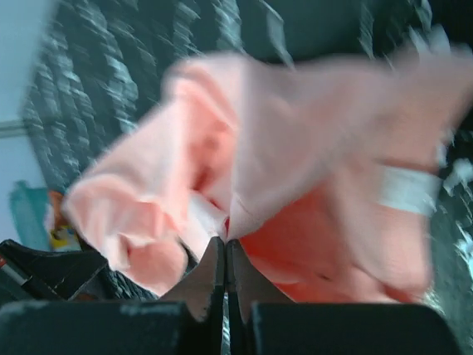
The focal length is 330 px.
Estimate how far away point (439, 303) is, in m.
0.219
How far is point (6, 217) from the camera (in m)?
0.795
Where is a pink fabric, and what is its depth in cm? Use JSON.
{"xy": [279, 151], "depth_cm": 19.2}
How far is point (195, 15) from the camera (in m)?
0.302
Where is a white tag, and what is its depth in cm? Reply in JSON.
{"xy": [407, 190], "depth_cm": 20.3}
